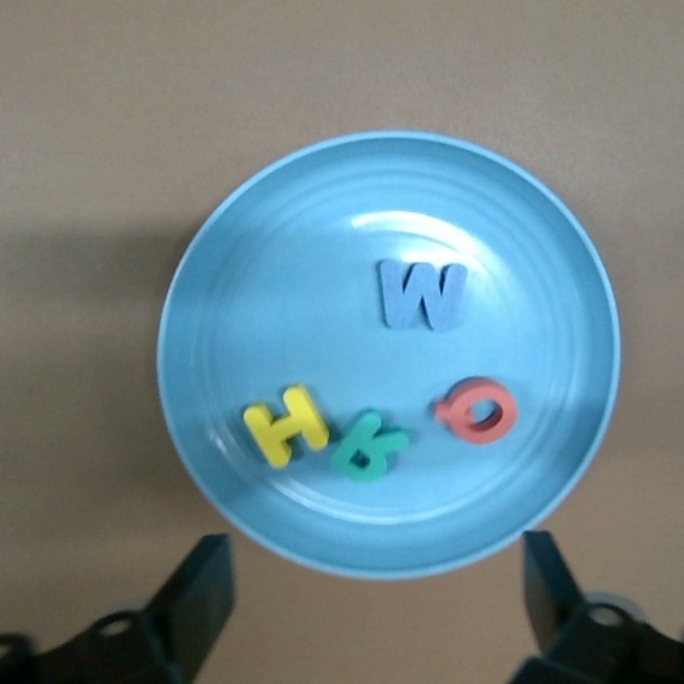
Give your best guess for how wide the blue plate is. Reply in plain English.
That'd be about 19.6 centimeters.
